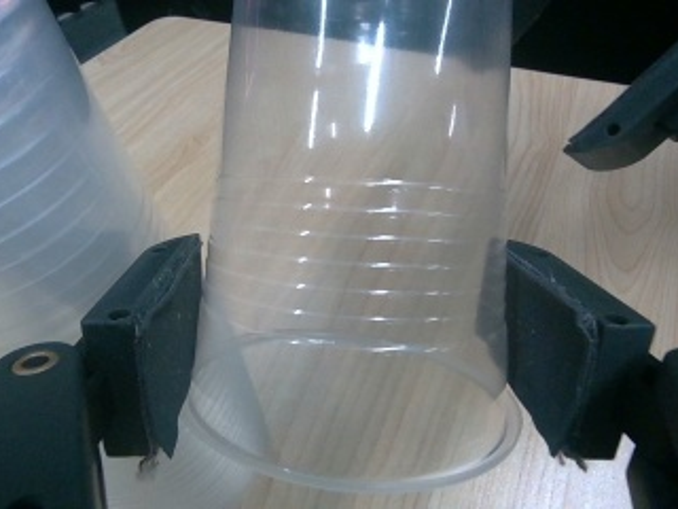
Depth reading at the spot at pixel (225, 37)?
Options: 455 millimeters | 274 millimeters | 165 millimeters | 754 millimeters
455 millimeters
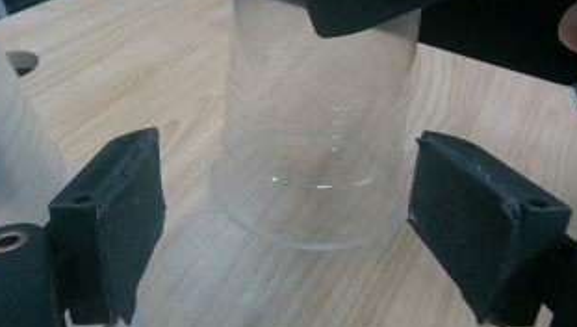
Depth reading at the spot at pixel (225, 268)?
Options: 204 millimeters | 442 millimeters
204 millimeters
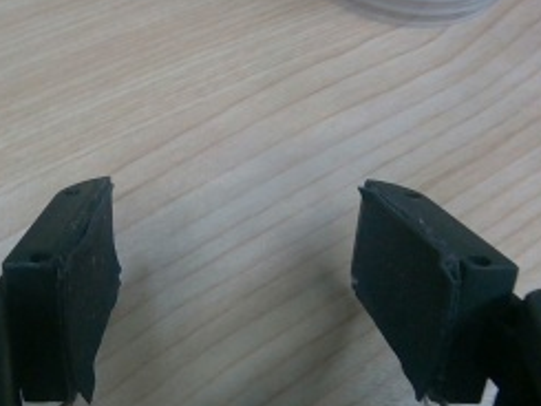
Depth reading at the spot at pixel (281, 215)?
Options: 56 millimeters | 120 millimeters
120 millimeters
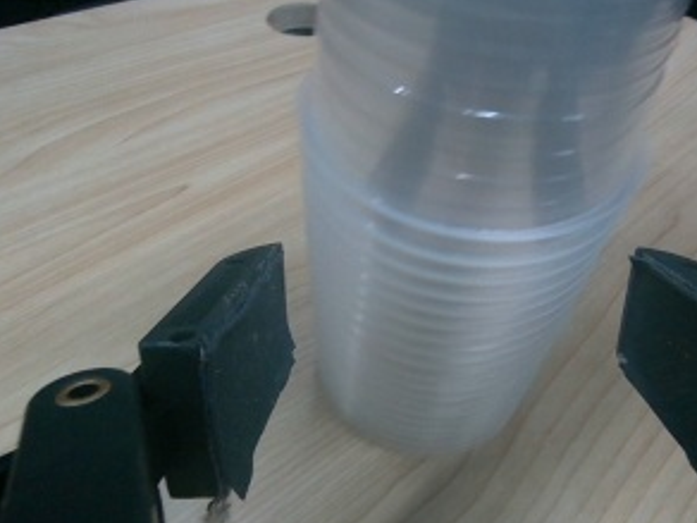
Depth reading at the spot at pixel (349, 419)?
Options: 224 millimeters | 156 millimeters
156 millimeters
